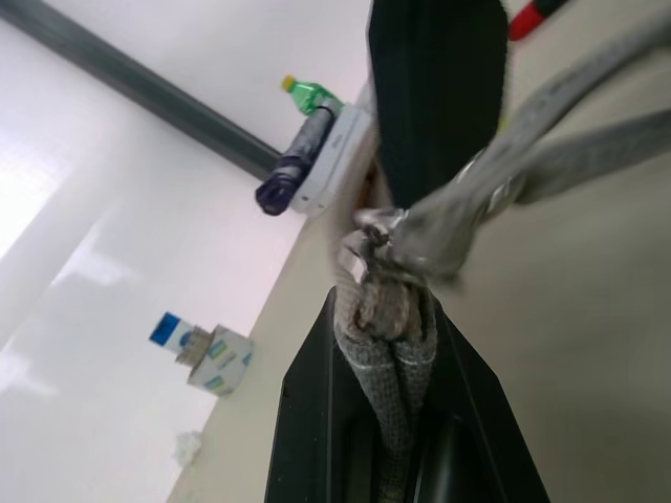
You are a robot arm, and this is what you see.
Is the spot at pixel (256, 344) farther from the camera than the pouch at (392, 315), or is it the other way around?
the spot at pixel (256, 344)

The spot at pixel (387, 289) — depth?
about 61 mm

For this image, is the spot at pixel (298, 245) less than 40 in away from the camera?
yes

